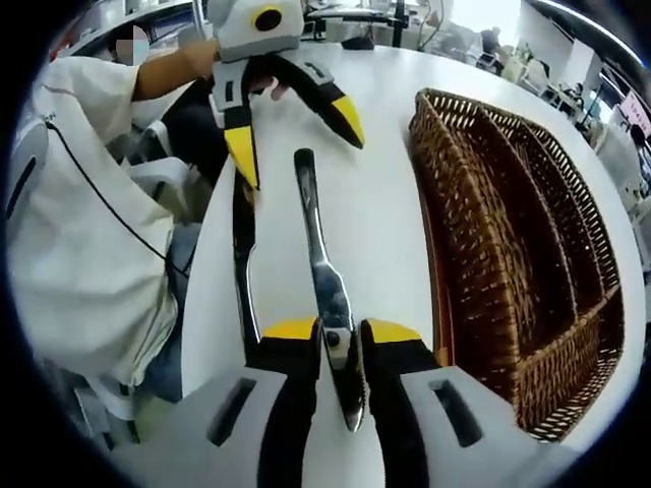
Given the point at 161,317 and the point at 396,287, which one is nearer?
the point at 396,287

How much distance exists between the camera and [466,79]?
0.361 m

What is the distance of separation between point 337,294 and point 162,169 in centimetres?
48.8

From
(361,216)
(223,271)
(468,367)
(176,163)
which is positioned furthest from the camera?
(176,163)

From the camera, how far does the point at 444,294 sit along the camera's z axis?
0.126m

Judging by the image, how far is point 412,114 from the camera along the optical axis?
24.1 centimetres

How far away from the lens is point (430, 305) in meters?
0.127

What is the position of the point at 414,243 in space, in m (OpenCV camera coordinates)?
(0.057, 0.012, 0.150)

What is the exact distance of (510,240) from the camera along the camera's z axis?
0.471ft

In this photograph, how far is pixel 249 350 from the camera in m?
0.111

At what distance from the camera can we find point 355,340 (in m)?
0.117

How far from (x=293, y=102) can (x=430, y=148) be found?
19.1 centimetres

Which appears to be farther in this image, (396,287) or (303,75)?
(303,75)

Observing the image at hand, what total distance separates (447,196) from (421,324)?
9.3 centimetres

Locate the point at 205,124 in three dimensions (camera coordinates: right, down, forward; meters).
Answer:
(-0.421, -0.331, 0.550)

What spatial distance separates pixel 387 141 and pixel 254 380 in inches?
8.69

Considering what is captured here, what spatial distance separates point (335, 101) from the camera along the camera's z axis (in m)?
0.164

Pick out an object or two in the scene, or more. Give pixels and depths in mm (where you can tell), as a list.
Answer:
- wicker tray (529, 254)
- knife (317, 244): 149 mm
